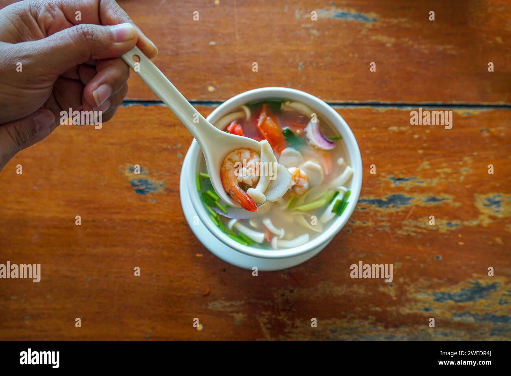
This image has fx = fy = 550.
I'd like the real length of the shrimp at 240,174, please. (in inches) Round it. Tell me briefly.
around 2 inches

Hey, how wide's the white ceramic bowl at 322,113? (in inches) Round it. Tell me briefly.
6 inches wide.

How far is the shrimp at 240,174 from where the picture was taken? (in inches) Round it. Tell me briefly.
19 inches.

What's the length of the vector from the sliced tomato at 271,129 to the white ceramic bowl at 322,113? (in inches) Round it. Tell me briefly.
About 2 inches, straight-line.

